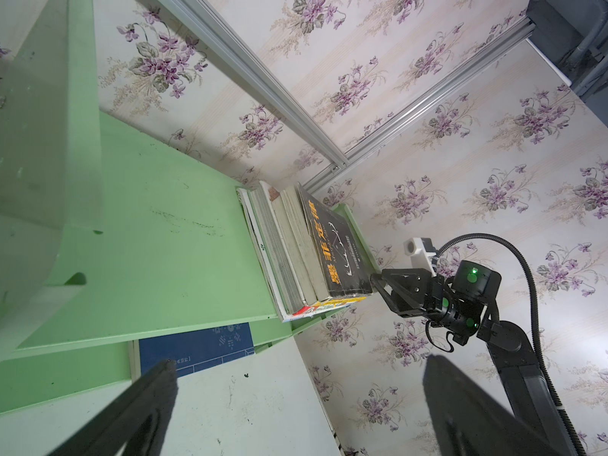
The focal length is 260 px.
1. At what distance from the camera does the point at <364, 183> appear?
The depth is 32.5 inches.
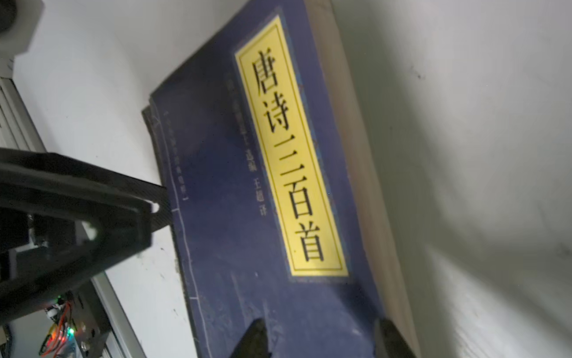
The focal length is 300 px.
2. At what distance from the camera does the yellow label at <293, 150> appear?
The depth is 4.7 inches.
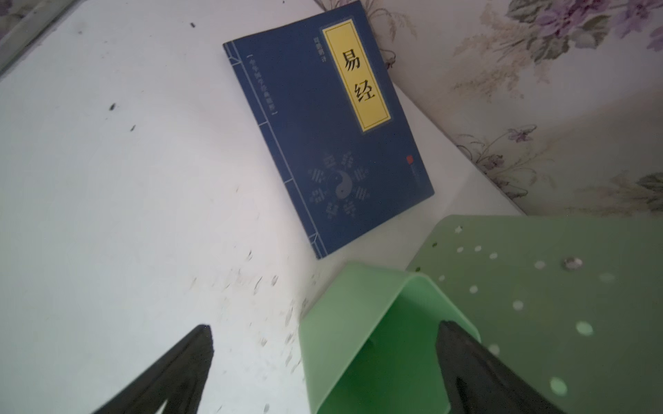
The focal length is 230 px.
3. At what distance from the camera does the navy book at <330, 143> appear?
The depth is 8.3 inches.
